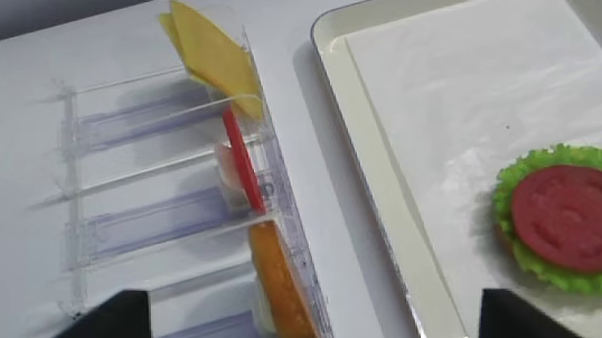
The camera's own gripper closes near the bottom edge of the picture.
Estimate the straight-line distance from the gripper tips to the red tomato slice at pixel [574, 214].
Options: 0.200 m | 0.307 m
Answer:
0.307 m
how much distance between gripper fingers and the tray at pixel [430, 186]
Options: 0.559 m | 0.320 m
Answer:
0.320 m
